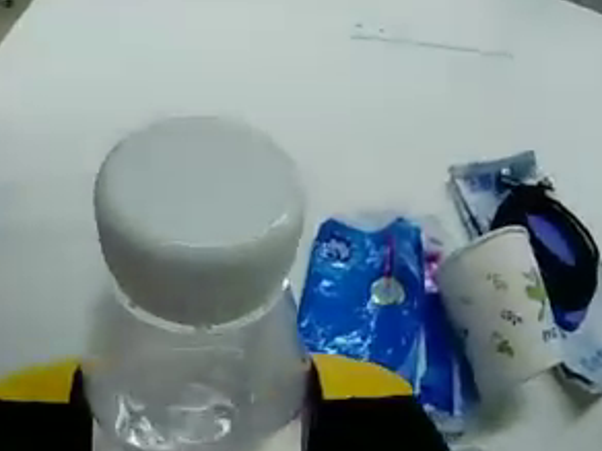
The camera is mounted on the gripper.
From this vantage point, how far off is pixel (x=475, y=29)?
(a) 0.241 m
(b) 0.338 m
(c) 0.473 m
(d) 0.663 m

d

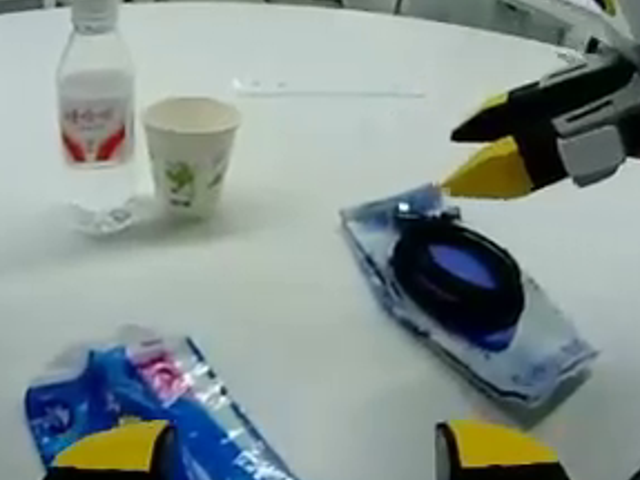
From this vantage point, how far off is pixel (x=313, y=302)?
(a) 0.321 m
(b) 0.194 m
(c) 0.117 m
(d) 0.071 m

a

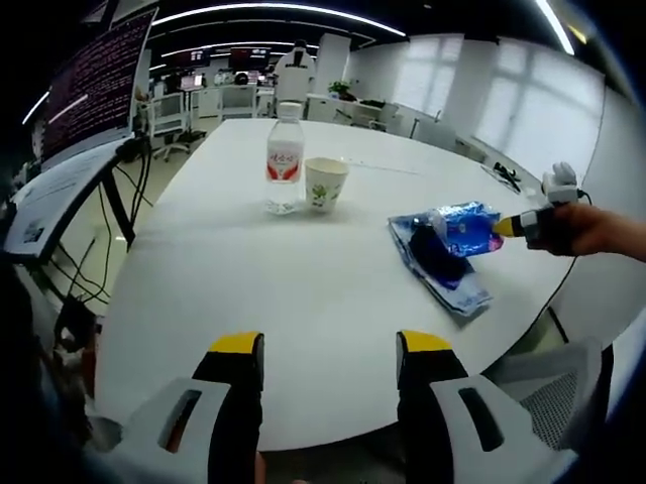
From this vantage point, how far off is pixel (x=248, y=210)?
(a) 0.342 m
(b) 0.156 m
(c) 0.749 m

a

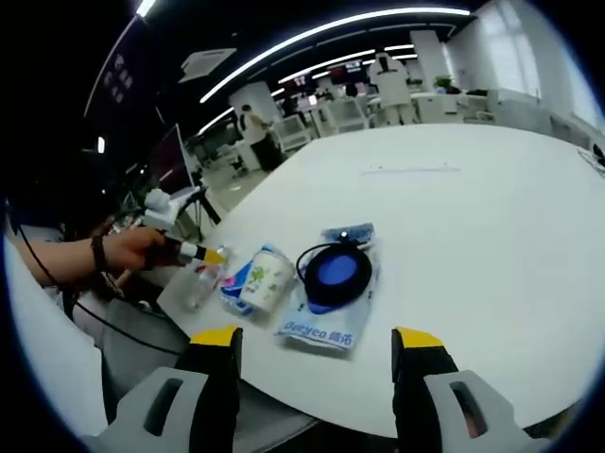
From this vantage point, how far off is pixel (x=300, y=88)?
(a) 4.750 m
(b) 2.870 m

b

